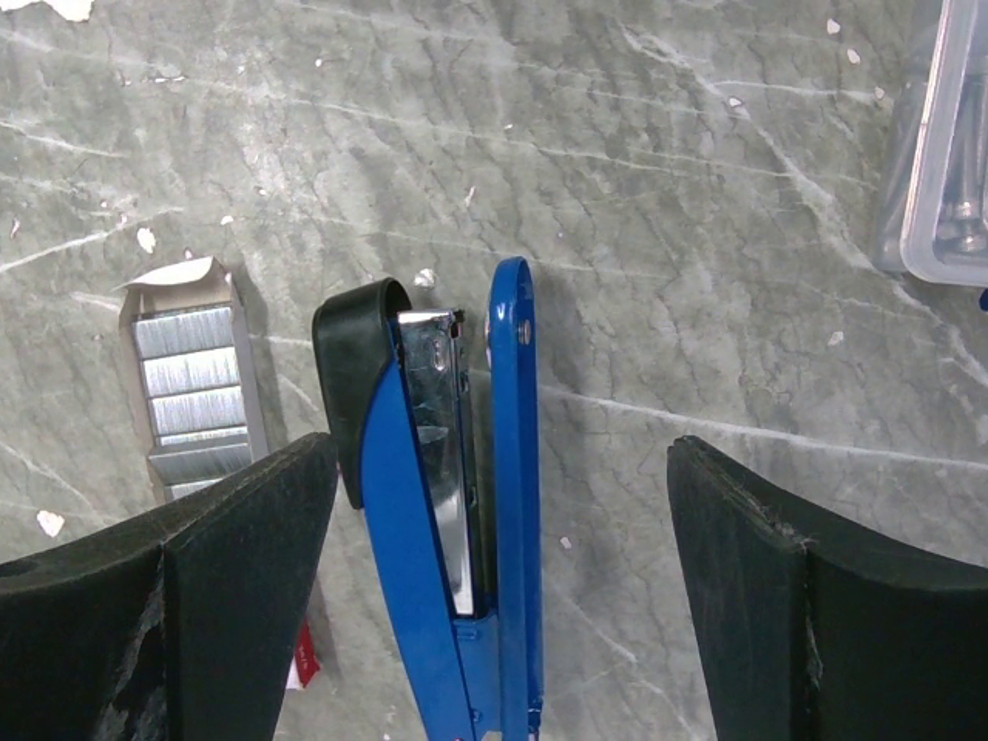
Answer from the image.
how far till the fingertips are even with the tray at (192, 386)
5.2 centimeters.
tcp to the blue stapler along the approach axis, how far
2.4 centimeters.
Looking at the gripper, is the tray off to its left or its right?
Left.
